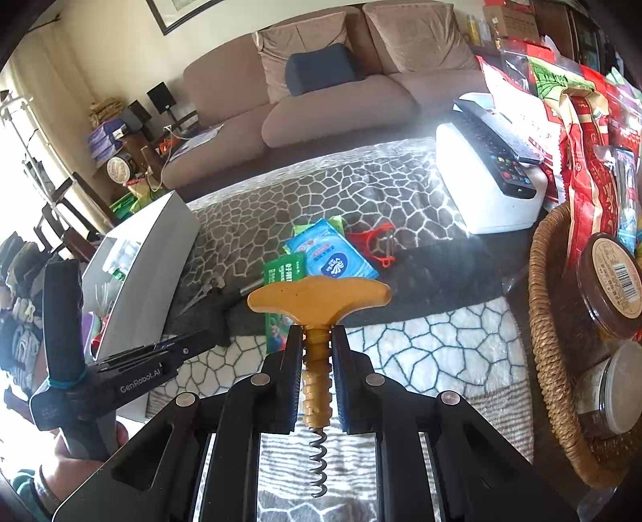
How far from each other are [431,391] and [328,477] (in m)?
0.124

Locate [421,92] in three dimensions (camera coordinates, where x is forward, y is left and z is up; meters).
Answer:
(0.740, -0.426, 0.699)

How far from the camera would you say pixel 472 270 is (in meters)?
0.245

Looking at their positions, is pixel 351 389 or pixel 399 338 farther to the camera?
pixel 399 338

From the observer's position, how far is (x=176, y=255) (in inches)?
15.49

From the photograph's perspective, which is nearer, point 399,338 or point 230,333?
point 399,338

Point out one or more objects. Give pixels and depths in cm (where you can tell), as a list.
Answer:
- remote (498, 156): 18.7 cm
- sofa (321, 100): 86.2 cm
- yellow-handled corkscrew (319, 301): 12.2 cm
- wicker basket (550, 341)

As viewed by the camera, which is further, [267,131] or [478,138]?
[267,131]

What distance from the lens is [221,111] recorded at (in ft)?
4.077

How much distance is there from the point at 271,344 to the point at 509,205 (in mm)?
325

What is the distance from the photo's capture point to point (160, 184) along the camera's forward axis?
1106 millimetres

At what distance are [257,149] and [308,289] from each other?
0.977 m

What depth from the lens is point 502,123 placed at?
21.0 centimetres

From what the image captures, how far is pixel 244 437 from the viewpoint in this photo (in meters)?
0.050

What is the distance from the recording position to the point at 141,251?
1.016 feet

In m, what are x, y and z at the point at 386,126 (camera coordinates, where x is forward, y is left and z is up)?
(0.819, -0.275, 0.544)

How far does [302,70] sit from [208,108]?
682 millimetres

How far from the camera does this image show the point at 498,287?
0.723 ft
